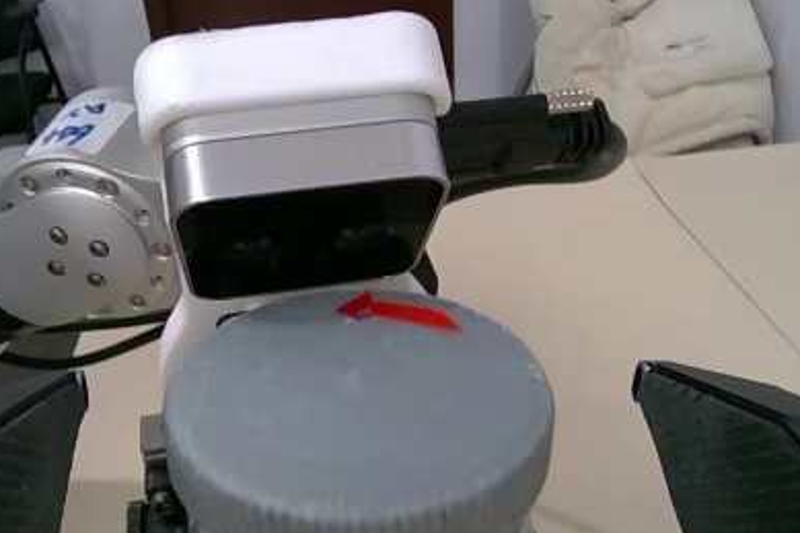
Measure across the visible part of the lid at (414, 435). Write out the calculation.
True size ≈ 3.9 cm
Edges: (165, 435), (550, 435)
Apparent size = 550 - 165 = 385 px
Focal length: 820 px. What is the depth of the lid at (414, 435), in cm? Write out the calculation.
Distance from the camera = focal length · true size / apparent size = 820 · 3.9 / 385 = 8.3 cm
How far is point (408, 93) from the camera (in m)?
0.110
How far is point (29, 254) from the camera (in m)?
0.232
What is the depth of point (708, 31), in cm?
101.1
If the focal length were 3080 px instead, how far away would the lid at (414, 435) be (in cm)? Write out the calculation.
Distance from the camera = focal length · true size / apparent size = 3080 · 3.9 / 385 = 31.2 cm
